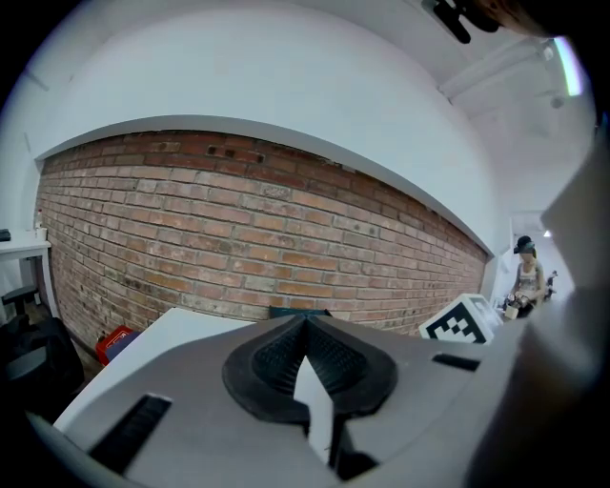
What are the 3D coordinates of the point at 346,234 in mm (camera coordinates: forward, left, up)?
(596, -173, 39)

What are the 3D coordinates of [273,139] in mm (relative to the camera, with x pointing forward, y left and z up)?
(438, 115, 371)

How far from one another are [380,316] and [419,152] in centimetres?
86.1

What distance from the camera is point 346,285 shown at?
610 millimetres

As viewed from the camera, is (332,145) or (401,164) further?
(401,164)

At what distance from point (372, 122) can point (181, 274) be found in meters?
0.942

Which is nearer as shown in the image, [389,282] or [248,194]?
[248,194]

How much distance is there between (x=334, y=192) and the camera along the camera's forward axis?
571 mm

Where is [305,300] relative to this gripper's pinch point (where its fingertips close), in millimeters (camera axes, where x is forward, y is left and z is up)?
(456, 8, -179)

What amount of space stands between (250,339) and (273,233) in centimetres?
47.3

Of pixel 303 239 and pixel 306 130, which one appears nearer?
pixel 306 130

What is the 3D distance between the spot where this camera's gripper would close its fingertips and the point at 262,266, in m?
0.442

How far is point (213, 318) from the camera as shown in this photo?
46.1cm

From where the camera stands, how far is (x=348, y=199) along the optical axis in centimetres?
58.9

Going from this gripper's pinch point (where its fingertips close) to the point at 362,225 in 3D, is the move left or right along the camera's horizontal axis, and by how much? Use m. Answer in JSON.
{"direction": "right", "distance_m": 0.247}

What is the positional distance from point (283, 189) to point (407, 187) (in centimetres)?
55.4

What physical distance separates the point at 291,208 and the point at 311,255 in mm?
200

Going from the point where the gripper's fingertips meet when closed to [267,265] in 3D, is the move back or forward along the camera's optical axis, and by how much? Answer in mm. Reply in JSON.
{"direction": "forward", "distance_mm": 412}

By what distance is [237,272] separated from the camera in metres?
0.496

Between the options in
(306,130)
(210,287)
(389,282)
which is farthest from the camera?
(389,282)

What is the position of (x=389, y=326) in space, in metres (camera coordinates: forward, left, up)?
(0.707, -0.491, -0.484)

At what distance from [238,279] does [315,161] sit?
1.828ft

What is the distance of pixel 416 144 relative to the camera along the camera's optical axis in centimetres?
49.8

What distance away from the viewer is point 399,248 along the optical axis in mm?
682

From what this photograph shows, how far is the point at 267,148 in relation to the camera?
1.616ft

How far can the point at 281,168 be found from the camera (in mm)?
513

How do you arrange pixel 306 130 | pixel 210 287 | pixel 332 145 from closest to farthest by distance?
pixel 306 130 → pixel 332 145 → pixel 210 287
